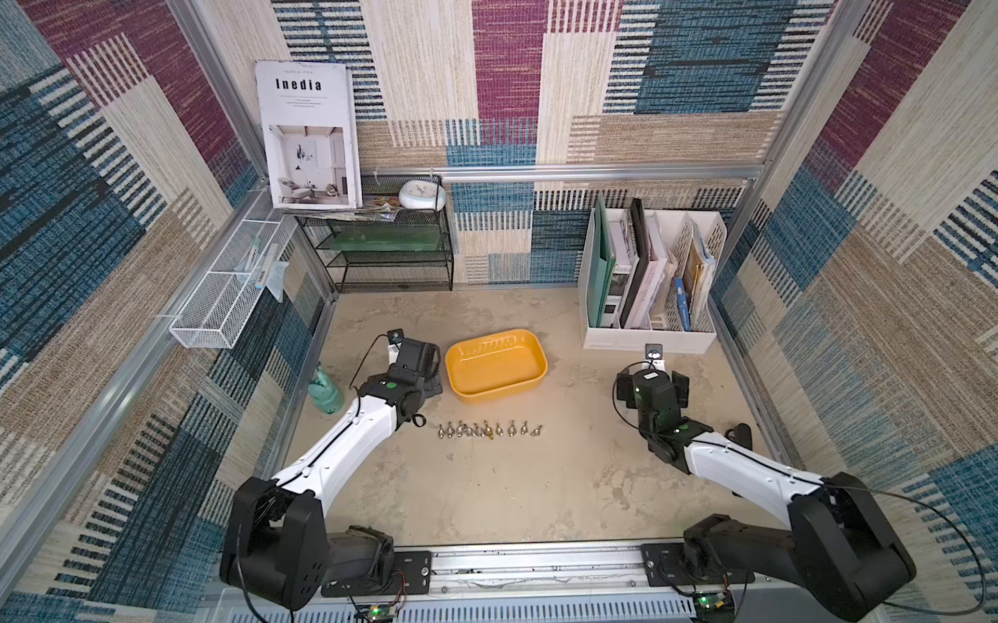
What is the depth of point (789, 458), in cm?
93.5
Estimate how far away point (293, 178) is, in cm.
80.9
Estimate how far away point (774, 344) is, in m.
0.974
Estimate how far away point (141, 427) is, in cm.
61.8
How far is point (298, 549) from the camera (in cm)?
40.5
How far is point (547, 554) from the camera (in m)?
0.784
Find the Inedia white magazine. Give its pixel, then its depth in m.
(314, 151), 0.795 m
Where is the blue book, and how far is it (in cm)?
(682, 300), 96.8 cm
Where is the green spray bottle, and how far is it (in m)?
(328, 399), 0.929 m
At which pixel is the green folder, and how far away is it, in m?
(603, 265), 0.849 m
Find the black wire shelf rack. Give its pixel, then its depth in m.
(357, 246), 0.939 m
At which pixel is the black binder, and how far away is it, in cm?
(636, 205), 97.0 cm
